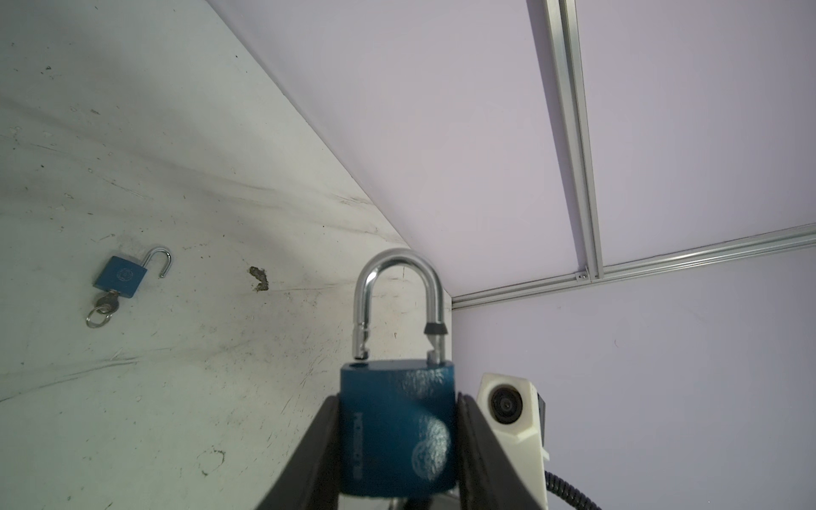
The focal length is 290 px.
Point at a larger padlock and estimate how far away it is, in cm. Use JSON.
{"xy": [398, 395], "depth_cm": 8.7}
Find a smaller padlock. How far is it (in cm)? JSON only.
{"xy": [123, 273], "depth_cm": 23.1}
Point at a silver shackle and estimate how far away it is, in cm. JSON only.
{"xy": [366, 280], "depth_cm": 10.3}
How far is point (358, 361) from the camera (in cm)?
10.1
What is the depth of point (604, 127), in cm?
45.3
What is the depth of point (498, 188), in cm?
58.2
